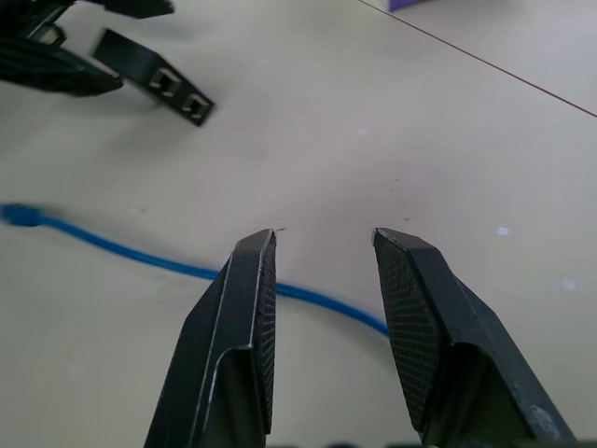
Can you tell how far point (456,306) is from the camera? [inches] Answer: 2.5 in
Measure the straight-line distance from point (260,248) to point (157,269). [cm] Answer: 11.6 cm
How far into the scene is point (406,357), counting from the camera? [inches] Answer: 3.0 in
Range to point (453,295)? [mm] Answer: 66 mm
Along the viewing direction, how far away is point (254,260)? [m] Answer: 0.076 m
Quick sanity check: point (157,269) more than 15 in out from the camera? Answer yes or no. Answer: No
